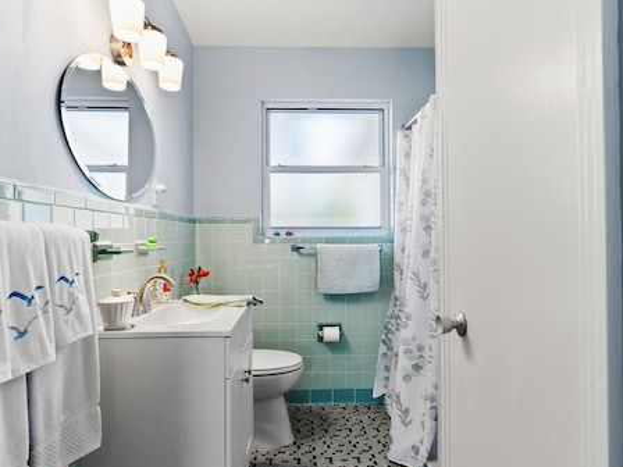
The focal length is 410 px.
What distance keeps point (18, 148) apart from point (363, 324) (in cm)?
215

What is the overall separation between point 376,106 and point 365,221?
79 cm

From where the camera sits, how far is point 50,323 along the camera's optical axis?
2.79ft

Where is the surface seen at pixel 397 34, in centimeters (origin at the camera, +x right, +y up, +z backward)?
(53, 124, -256)

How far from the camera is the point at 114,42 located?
4.90ft

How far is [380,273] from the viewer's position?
2.71m

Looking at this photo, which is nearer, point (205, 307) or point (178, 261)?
point (205, 307)

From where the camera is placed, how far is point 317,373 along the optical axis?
8.84ft

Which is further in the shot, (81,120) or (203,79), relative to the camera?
(203,79)

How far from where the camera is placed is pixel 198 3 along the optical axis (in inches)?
87.8

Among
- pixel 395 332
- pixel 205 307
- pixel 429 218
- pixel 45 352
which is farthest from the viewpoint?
pixel 395 332

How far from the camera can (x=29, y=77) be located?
3.44 feet

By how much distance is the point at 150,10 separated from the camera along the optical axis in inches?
74.1

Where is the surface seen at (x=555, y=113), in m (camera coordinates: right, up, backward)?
(0.34, 0.17, -0.57)

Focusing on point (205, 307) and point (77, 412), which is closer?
point (77, 412)

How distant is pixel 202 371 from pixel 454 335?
2.47ft

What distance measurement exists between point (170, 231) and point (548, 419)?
1944mm

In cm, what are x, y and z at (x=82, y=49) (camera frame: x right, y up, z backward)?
(-73, 59, -131)

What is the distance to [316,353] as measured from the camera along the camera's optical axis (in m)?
2.70

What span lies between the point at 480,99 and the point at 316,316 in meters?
2.08

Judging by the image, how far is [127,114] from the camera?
1.63 meters

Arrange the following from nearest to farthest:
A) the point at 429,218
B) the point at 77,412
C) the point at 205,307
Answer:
the point at 77,412, the point at 205,307, the point at 429,218

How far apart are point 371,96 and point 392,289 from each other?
1.29 meters
